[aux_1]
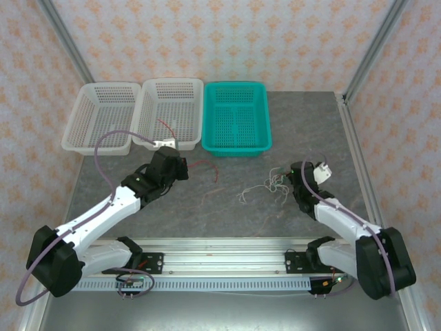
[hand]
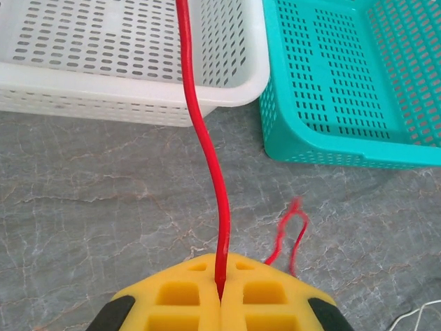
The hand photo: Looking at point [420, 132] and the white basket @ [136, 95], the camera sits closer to the white basket @ [136, 95].
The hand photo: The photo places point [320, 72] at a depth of 36.8 centimeters.
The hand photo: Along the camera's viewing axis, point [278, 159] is 28.4 centimeters out.
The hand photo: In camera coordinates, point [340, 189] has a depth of 30.8 centimeters.
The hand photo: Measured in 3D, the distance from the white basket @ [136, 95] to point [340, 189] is 24.2 centimeters.
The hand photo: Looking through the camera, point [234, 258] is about 8.6 centimeters away.
